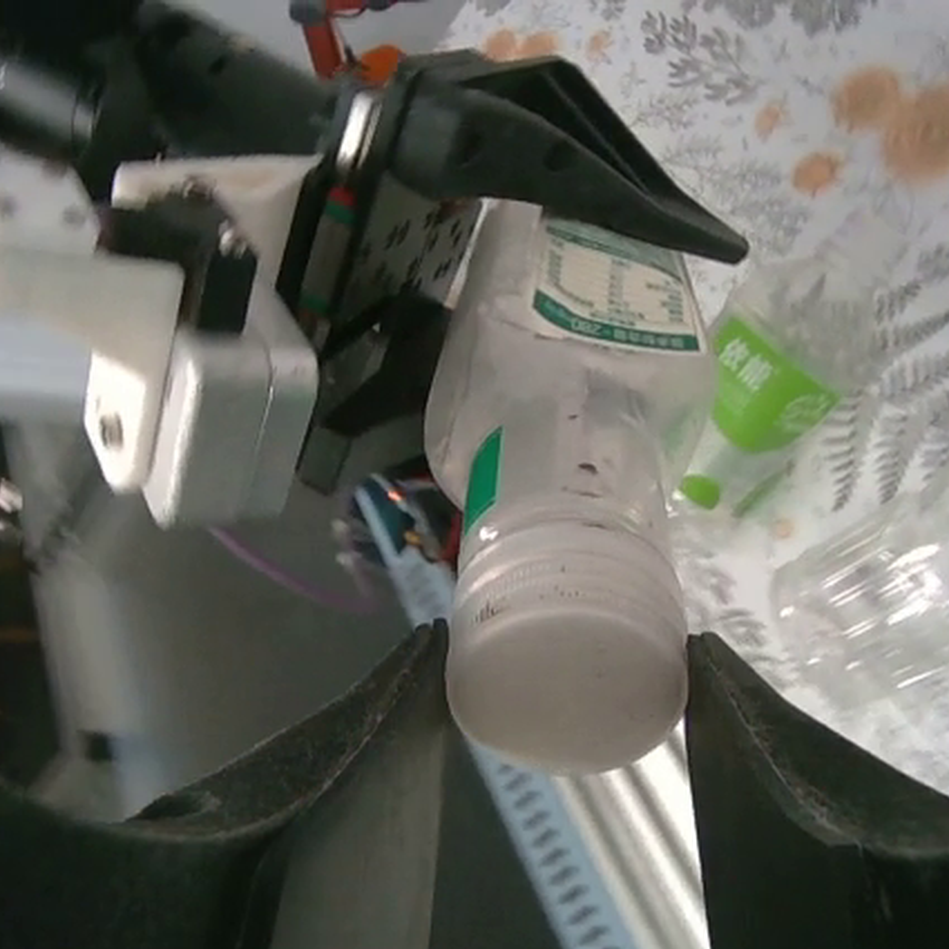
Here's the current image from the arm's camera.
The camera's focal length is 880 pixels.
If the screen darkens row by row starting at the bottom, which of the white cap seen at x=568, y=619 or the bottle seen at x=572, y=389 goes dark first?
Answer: the white cap
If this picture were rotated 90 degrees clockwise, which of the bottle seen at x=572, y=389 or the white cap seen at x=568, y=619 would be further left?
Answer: the white cap
